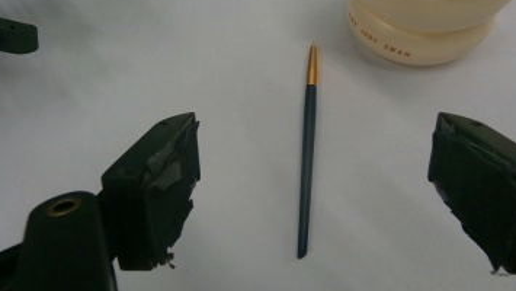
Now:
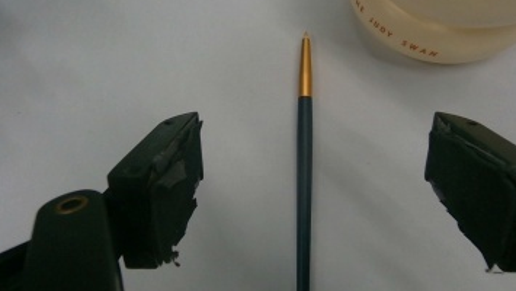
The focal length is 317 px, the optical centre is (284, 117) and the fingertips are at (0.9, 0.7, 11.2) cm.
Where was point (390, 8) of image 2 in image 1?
[372, 19]
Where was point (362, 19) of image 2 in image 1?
[356, 32]
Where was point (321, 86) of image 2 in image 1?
[324, 82]
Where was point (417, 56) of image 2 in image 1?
[398, 58]
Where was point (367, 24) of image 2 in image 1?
[359, 34]
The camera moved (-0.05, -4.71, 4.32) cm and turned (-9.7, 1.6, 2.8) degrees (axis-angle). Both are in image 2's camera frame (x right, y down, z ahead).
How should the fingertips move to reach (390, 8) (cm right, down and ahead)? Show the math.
Match in image 1: (372, 19)
Lens distortion: small
Corrected for the turn = (372, 19) rotated by (9.7, -1.6, -2.8) degrees = (362, -47)
Parallax in y = -47 - 8 = -55 px
Pixels from centre = -47 - 117 = -164 px
Depth = (focal length * move down - pixels from centre * move ahead) / parallax = (317 * (-4.71) - (-164) * 4.32) / (-55) = (-1493.07 - (-708.48)) / (-55) = -784.59 / (-55) = 14.3 cm
Right of the camera = (x - centre x) * depth / focal length = (390 - 284) * 14.3 / 317 = 4.8 cm
Down from the camera = (y - centre y) * depth / focal length = (8 - 117) * 14.3 / 317 = -4.9 cm
From the fingertips = (right, down, depth) - fingertips = (4.8, -4.9, 14.3) - (0.9, 0.7, 11.2) = (3.9, -5.6, 3.1) cm
Would the fingertips close on that exact spot? no
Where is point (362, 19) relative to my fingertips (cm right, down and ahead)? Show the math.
Match in image 1: (356, 32)
Lens distortion: small
Corrected for the turn = (356, 32) rotated by (9.7, -1.6, -2.8) degrees = (345, -32)
Parallax in y = -32 - 19 = -51 px
Pixels from centre = -32 - 117 = -149 px
Depth = (focal length * move down - pixels from centre * move ahead) / parallax = (317 * (-4.71) - (-149) * 4.32) / (-51) = (-1493.07 - (-643.68)) / (-51) = -849.39 / (-51) = 16.7 cm
Right of the camera = (x - centre x) * depth / focal length = (362 - 284) * 16.7 / 317 = 4.1 cm
Down from the camera = (y - centre y) * depth / focal length = (19 - 117) * 16.7 / 317 = -5.2 cm
From the fingertips = (right, down, depth) - fingertips = (4.1, -5.2, 16.7) - (0.9, 0.7, 11.2) = (3.2, -5.9, 5.5) cm
Would the fingertips close on that exact spot? no
